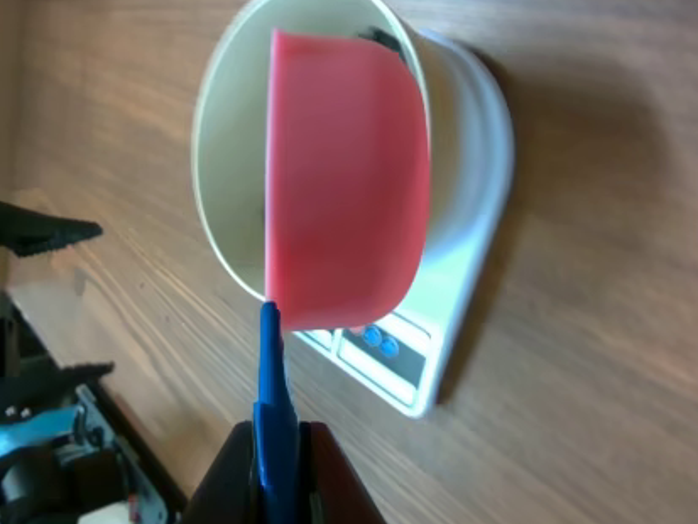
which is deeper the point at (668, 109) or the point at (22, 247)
point at (22, 247)
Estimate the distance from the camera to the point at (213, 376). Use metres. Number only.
0.517
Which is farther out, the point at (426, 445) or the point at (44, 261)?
point at (44, 261)
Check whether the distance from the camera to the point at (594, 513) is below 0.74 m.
Yes
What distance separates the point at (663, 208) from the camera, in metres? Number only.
0.267
